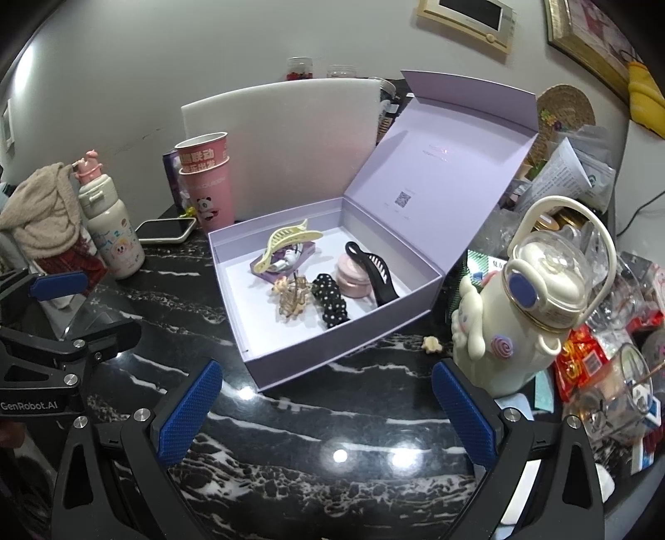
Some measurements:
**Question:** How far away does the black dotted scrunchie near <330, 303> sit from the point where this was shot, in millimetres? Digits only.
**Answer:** 279

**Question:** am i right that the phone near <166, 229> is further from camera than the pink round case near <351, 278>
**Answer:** yes

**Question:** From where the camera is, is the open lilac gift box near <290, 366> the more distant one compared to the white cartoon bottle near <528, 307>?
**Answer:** yes

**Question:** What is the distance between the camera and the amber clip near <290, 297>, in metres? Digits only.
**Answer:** 0.287

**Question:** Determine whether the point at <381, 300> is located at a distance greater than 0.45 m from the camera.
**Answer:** no

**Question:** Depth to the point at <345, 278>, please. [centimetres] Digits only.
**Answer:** 30.5

